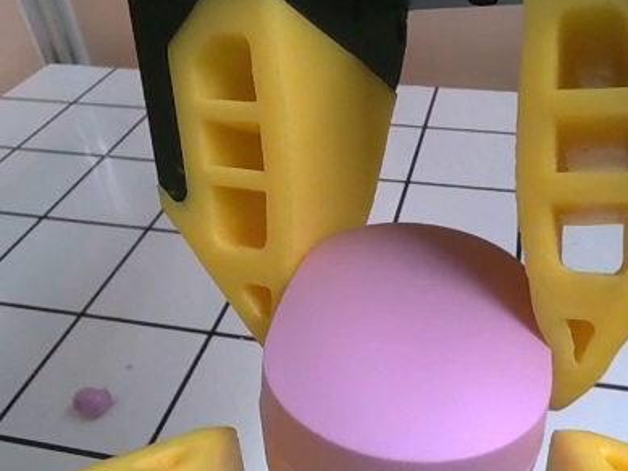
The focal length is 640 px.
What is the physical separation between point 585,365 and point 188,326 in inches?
15.14

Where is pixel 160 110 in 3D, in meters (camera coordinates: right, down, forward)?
(-0.025, -0.020, 0.107)

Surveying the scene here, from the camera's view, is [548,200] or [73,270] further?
[73,270]

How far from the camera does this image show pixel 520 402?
7.9 cm

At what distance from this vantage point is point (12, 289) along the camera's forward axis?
1.644ft

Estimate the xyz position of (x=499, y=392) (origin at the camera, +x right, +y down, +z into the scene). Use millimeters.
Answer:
(24, 20, 80)

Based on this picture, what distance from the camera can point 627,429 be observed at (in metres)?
0.345

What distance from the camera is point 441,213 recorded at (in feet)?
1.708

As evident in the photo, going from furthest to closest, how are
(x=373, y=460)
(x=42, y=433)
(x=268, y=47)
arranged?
(x=42, y=433) > (x=268, y=47) > (x=373, y=460)

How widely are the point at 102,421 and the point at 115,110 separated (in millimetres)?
420

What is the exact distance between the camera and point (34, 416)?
404 millimetres

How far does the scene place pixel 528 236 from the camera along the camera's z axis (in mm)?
87

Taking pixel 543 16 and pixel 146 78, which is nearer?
pixel 543 16

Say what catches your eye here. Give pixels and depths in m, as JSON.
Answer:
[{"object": "purple earbud", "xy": [92, 402], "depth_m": 0.393}]

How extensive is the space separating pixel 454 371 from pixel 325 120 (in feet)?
0.166

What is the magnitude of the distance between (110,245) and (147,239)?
29mm

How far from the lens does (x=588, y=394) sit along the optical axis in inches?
14.43

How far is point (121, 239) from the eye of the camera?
21.12 inches
